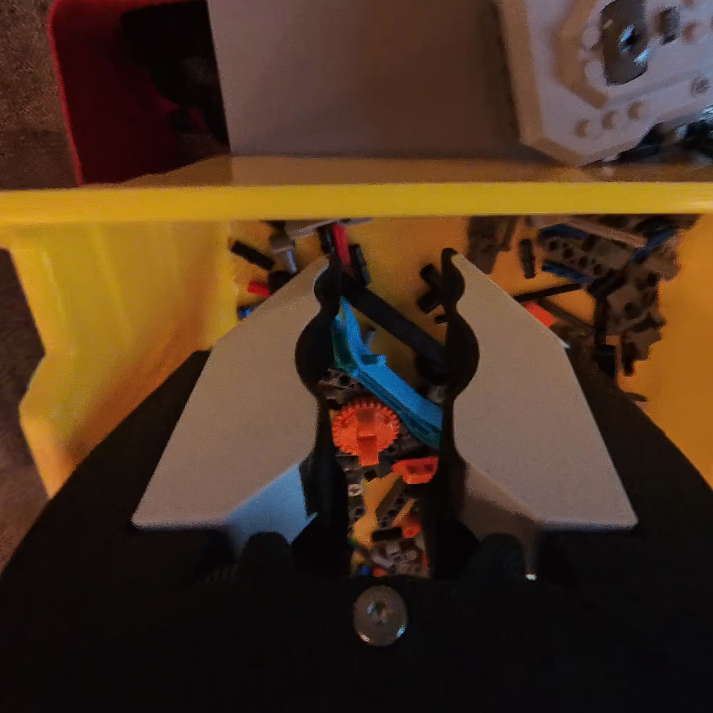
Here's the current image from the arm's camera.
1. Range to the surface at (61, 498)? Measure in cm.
7.4 centimetres
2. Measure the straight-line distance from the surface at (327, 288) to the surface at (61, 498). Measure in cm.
7.0 centimetres
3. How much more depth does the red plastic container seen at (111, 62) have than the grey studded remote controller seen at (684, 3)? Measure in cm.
47.8 centimetres
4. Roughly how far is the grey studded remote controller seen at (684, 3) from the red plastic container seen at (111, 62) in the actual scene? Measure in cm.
69.5 centimetres
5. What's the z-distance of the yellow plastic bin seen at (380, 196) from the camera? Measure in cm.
6.4 centimetres
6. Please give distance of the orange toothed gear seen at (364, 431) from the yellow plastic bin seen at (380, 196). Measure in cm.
14.6 centimetres
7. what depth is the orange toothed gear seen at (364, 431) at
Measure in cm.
20.0 centimetres
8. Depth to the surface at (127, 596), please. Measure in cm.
6.3 centimetres
